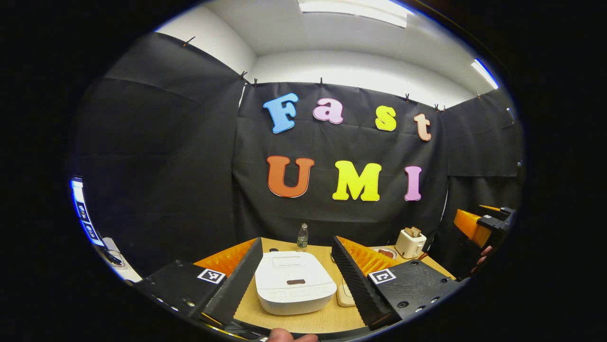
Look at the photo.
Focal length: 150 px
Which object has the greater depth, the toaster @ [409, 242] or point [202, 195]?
point [202, 195]
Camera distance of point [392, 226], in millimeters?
about 868 mm
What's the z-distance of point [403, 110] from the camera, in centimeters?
about 86.9 cm
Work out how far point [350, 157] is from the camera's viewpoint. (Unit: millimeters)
about 941 mm
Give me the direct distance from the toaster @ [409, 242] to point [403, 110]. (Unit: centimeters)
about 101.5 cm
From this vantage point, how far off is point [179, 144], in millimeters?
about 570 mm
